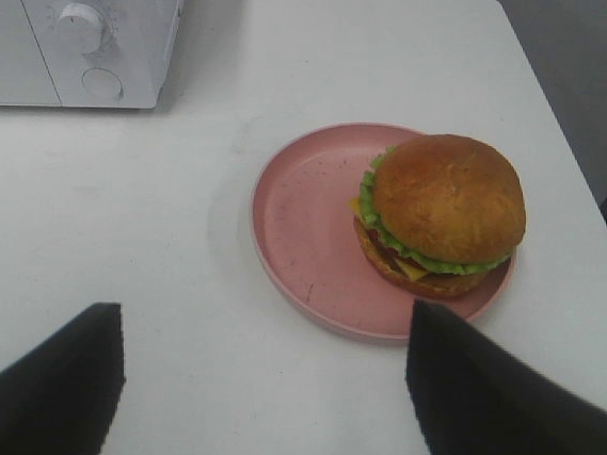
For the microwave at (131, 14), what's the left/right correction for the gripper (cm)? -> Something like 10.3 centimeters to the left.
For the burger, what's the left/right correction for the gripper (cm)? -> Something like 11.8 centimeters to the right.
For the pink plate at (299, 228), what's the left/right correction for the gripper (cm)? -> Something like 3.5 centimeters to the right.
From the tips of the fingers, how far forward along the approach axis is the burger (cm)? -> 21.6 centimeters from the fingertips.
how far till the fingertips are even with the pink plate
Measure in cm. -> 30.6 centimeters.
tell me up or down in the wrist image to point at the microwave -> Looks like up.
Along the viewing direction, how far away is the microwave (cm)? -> It's roughly 44.5 centimeters from the lens.
